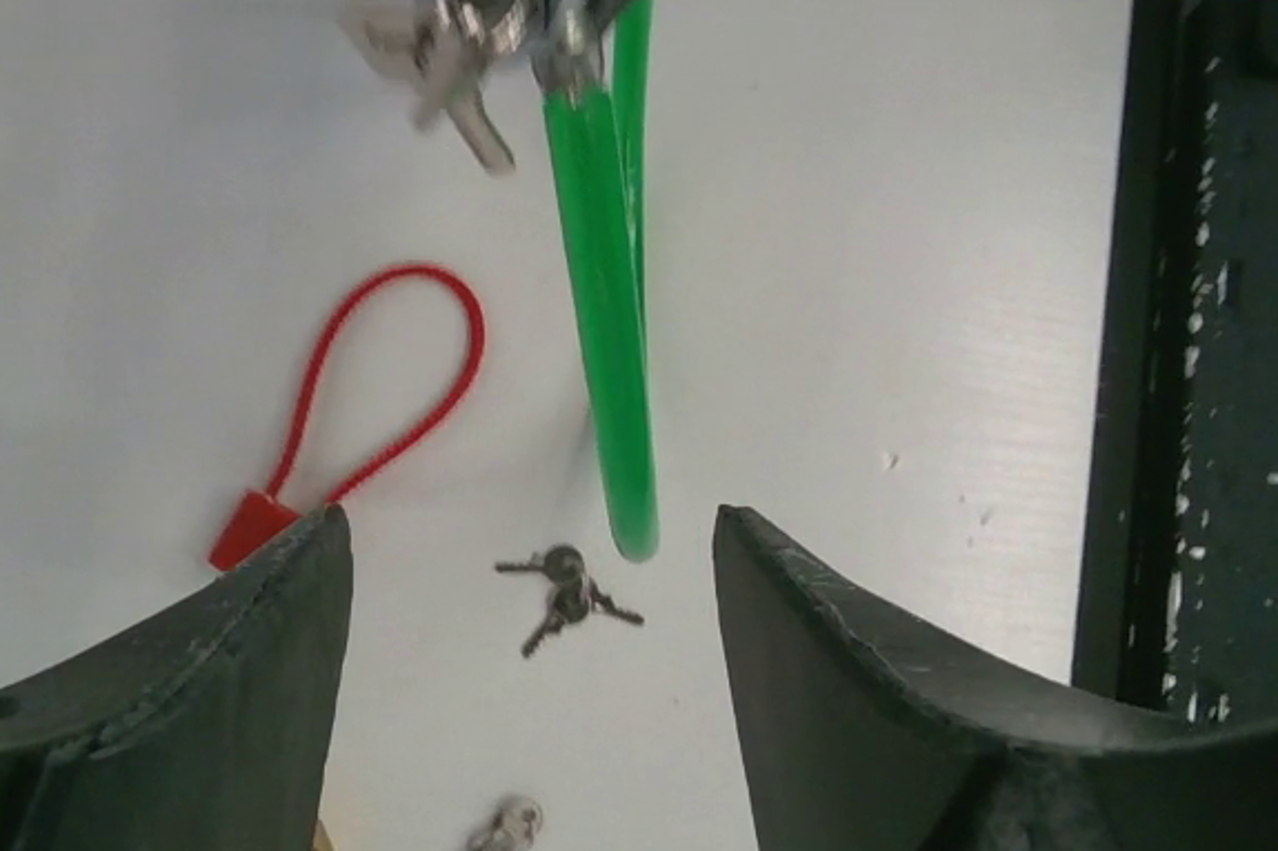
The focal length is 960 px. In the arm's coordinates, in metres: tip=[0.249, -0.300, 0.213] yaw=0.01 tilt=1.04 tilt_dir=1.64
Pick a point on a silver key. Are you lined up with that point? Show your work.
Silver key: at (501, 843)
Where the gripper would land, going straight down: (597, 551)
Gap right in the image ≈ -0.035 m
Gap up in the image ≈ -0.104 m
Image right, in the arm's axes = (cos(yaw), sin(yaw)) = (cos(0.01), sin(0.01)) = (1.000, 0.010)
Image up, in the arm's axes = (-sin(yaw), cos(yaw)) = (-0.010, 1.000)
Move = gap right · image right + gap up · image up = -0.035 · (1.000, 0.010) + (-0.104) · (-0.010, 1.000) = (-0.034, -0.104) m
Goal = tip + move = (0.249, -0.300) + (-0.034, -0.104) = (0.215, -0.404) m
Distance to move = √((-0.034)² + (-0.104)²) = 0.109 m
Lined up (within 0.02 m)? 0.109 ≥ 0.02, so no
